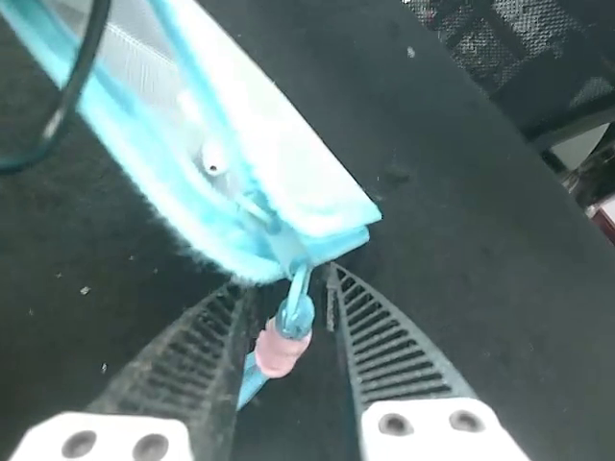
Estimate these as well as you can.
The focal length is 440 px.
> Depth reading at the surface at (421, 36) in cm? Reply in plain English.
The camera's distance to the surface at (421, 36) comes out to 45.0 centimeters.
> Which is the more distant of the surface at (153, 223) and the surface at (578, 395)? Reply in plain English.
Of the two, the surface at (153, 223) and the surface at (578, 395), the farther is the surface at (578, 395).
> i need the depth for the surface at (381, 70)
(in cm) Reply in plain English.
From the viewpoint of this photo, the surface at (381, 70) is 40.0 centimeters away.
